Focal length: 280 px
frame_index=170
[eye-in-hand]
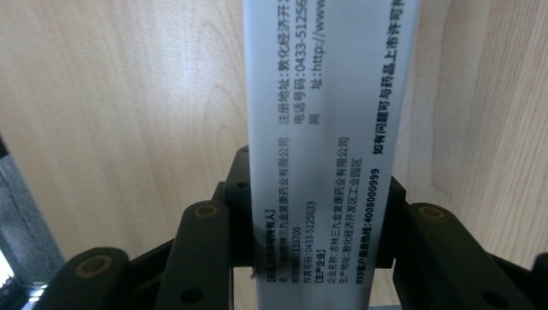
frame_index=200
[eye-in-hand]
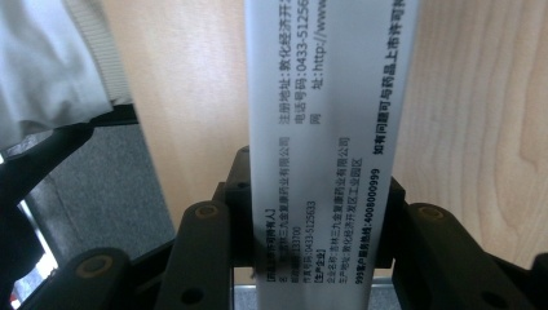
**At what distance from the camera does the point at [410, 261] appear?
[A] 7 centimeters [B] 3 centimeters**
[A]

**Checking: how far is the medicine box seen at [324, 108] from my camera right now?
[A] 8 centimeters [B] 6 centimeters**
[B]

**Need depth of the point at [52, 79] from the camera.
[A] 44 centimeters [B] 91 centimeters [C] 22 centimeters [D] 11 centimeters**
[C]

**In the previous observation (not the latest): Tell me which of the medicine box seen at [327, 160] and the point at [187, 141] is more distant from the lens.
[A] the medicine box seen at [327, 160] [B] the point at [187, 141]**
[B]

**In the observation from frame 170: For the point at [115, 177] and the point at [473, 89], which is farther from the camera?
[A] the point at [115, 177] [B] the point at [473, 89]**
[A]

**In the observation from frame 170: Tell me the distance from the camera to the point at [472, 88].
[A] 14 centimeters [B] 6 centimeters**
[A]

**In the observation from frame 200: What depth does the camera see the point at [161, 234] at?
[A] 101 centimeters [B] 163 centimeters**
[A]

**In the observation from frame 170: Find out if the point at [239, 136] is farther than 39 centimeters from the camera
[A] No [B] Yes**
[A]

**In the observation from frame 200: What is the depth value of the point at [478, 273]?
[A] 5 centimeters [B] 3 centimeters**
[A]

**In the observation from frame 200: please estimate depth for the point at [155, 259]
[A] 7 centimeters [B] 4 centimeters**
[A]

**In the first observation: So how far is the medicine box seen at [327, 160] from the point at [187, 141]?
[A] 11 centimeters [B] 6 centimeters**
[A]

